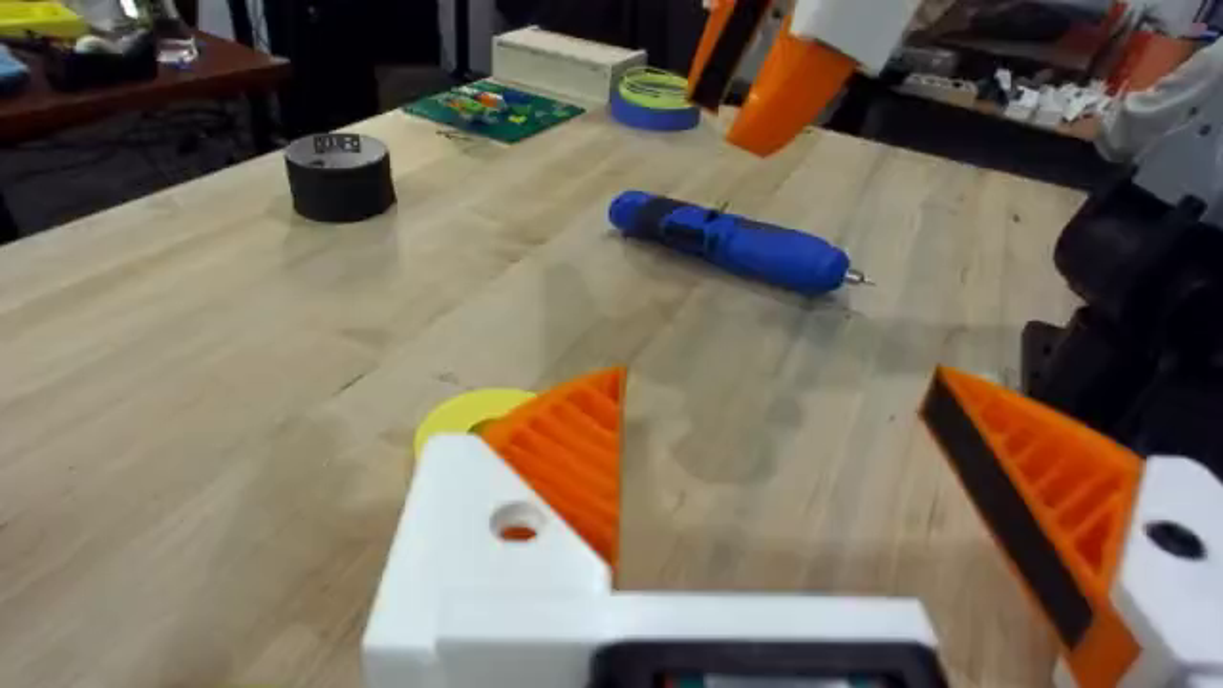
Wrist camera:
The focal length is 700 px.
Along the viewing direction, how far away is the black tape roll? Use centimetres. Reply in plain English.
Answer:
The distance from the camera to the black tape roll is 56.8 cm.
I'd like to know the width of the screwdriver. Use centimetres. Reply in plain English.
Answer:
The screwdriver is roughly 4.5 cm across.
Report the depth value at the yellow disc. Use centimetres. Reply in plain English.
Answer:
The scene depth at the yellow disc is 39.4 cm.
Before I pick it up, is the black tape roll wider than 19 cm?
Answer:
no
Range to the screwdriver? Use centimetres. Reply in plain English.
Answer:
Measured from the camera, the screwdriver is 54.7 cm away.
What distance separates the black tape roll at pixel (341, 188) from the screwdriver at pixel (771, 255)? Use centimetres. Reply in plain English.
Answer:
The direct distance between the black tape roll at pixel (341, 188) and the screwdriver at pixel (771, 255) works out to 35.1 cm.
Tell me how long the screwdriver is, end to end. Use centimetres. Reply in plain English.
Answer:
Measured along its longest side, the screwdriver is about 23.3 cm.
